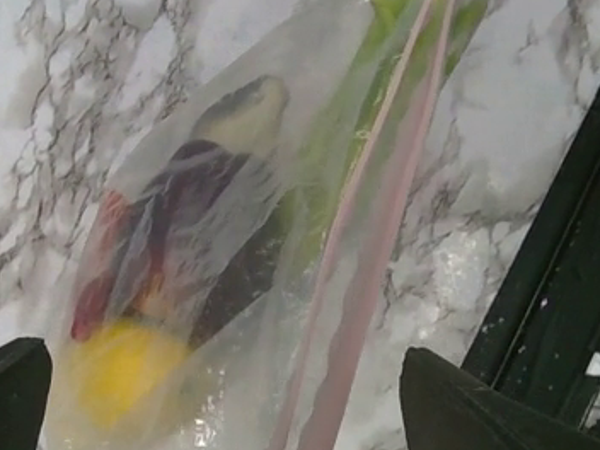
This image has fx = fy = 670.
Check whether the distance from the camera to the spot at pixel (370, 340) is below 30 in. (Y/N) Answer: Y
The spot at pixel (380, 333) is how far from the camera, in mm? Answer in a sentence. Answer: The spot at pixel (380, 333) appears at a camera distance of 454 mm.
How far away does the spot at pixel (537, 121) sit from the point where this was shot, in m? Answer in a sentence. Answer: The estimated depth of the spot at pixel (537, 121) from the camera is 0.500 m.
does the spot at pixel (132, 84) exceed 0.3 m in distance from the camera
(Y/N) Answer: Y
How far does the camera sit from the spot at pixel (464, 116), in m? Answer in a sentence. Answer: From where the picture was taken, the spot at pixel (464, 116) is about 0.494 m away.
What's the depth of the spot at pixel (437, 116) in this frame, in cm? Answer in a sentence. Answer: Along the camera's viewing axis, the spot at pixel (437, 116) is 49.1 cm out.
